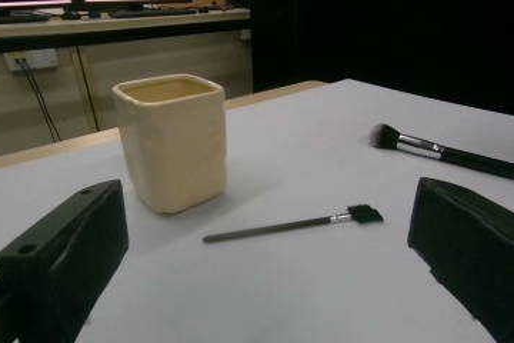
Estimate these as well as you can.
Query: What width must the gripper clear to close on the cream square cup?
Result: I'd say 3.7 inches.
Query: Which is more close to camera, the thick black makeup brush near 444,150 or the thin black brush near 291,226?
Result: It looks like the thin black brush is nearer.
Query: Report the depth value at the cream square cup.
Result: That's 9.8 inches.
